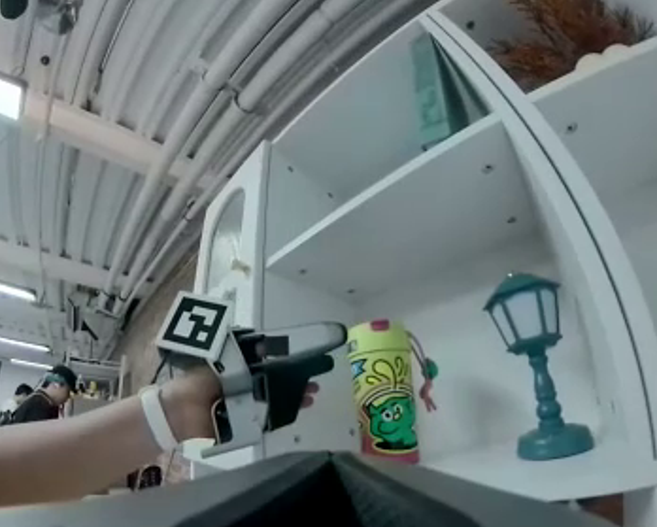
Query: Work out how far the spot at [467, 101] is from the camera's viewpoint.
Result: 0.348 m.
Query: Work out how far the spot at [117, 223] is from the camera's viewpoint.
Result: 2.241 m.
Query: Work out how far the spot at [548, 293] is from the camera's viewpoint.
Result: 0.239 m.
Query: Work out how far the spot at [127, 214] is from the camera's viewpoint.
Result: 2.162 m.
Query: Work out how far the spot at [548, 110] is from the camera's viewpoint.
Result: 0.232 m.
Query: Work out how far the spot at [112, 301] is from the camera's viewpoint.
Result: 2.756 m.
